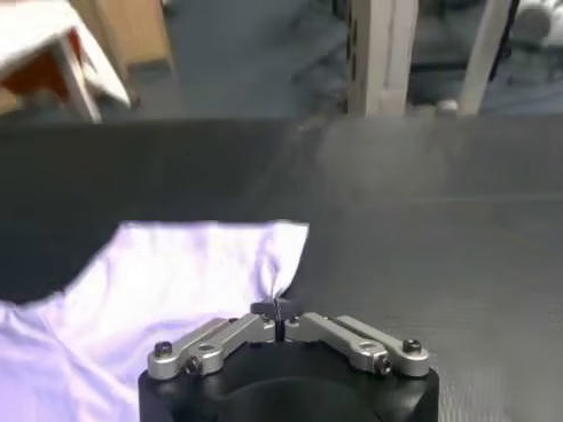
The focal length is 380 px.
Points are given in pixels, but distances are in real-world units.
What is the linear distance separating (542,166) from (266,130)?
24.4 cm

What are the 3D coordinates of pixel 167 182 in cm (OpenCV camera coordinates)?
(-10.6, -2.6, 34.4)

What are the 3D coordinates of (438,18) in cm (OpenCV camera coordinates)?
(108.4, -133.0, 269.2)

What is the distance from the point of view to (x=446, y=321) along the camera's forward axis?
22.9cm

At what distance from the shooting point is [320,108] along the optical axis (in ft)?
6.594

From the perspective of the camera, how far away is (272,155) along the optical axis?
1.180 feet

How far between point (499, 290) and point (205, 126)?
1.011ft

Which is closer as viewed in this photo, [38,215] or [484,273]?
[484,273]

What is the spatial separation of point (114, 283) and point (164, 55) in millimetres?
2501

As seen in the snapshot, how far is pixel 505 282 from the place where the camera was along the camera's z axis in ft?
0.804

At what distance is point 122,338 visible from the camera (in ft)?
0.758

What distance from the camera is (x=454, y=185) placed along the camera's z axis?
1.023 ft

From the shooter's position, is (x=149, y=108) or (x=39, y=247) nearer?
(x=39, y=247)

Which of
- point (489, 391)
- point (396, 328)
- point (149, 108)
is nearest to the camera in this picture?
point (489, 391)

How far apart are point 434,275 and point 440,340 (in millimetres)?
46

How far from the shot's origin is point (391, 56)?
102.6 centimetres

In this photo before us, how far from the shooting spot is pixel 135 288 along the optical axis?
0.257m

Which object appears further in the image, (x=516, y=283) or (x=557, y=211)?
(x=557, y=211)

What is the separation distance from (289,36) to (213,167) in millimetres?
2729

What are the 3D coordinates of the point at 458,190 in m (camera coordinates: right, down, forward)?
(0.139, -0.016, 0.307)

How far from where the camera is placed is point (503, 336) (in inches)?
8.66

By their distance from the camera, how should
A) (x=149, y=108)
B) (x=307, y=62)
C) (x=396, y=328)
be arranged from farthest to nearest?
(x=307, y=62), (x=149, y=108), (x=396, y=328)

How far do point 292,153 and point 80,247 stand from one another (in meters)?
0.203
